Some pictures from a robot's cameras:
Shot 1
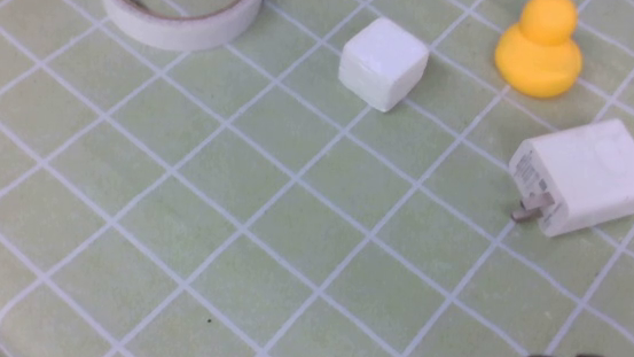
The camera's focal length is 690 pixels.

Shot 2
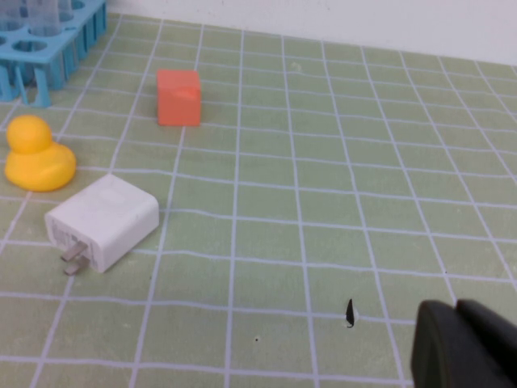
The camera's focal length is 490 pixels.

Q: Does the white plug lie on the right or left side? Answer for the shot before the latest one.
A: Right.
